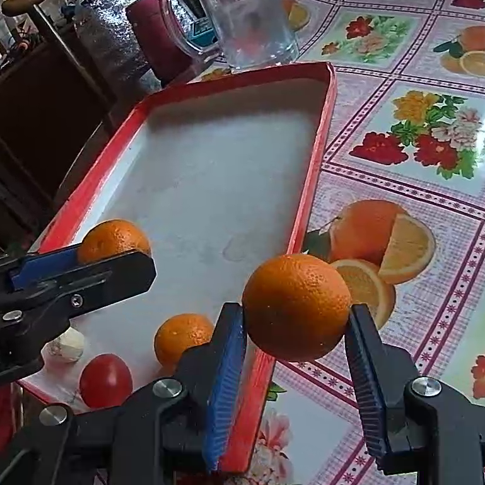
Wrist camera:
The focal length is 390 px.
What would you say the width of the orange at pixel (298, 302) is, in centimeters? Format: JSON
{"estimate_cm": 3.3}
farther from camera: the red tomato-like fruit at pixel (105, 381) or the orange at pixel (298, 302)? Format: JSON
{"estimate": "red tomato-like fruit"}
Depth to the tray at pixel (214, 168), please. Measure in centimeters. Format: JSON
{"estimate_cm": 30.5}
